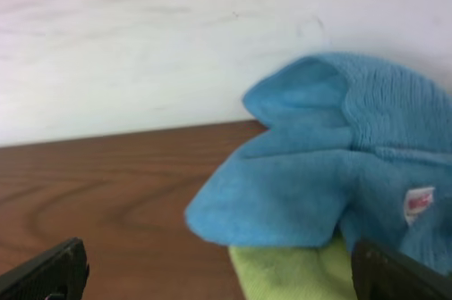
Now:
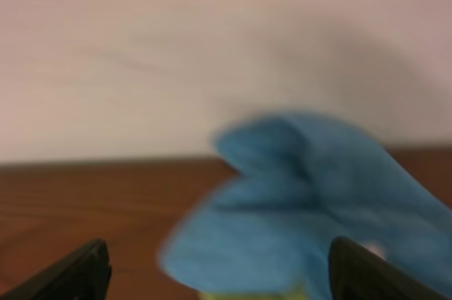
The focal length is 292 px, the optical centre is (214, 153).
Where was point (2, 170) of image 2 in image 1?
[46, 142]
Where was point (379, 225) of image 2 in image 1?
[437, 165]
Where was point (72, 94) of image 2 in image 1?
[98, 50]
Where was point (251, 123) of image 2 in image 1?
[280, 69]
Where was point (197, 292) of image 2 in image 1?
[226, 246]
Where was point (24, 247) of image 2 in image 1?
[61, 207]
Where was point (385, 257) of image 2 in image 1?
[447, 203]
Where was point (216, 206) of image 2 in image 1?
[242, 155]
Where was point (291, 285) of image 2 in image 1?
[327, 236]
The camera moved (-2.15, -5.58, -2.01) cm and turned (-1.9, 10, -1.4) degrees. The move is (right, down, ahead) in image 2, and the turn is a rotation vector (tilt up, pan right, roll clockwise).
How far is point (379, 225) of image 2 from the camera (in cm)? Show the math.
In image 1: (437, 165)
Lens distortion: small
Corrected for the turn = (437, 165) rotated by (1.9, -10, 1.4) degrees = (365, 159)
Parallax in y = 159 − 225 = -66 px
Pixels from centre = 159 − 153 = 6 px
Depth = (focal length × move down − pixels from centre × move ahead) ÷ parallax = (292 × (-5.58) − 6 × (-2.01)) ÷ (-66) = (-1629.36 − (-12.06)) ÷ (-66) = -1617.3 ÷ (-66) = 24.5 cm
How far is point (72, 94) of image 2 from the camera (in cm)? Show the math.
In image 1: (98, 50)
Lens distortion: small
Corrected for the turn = (98, 50) rotated by (1.9, -10, 1.4) degrees = (35, 25)
Parallax in y = 25 − 94 = -69 px
Pixels from centre = 25 − 153 = -128 px
Depth = (focal length × move down − pixels from centre × move ahead) ÷ parallax = (292 × (-5.58) − (-128) × (-2.01)) ÷ (-69) = (-1629.36 − 257.28) ÷ (-69) = -1886.64 ÷ (-69) = 27.3 cm
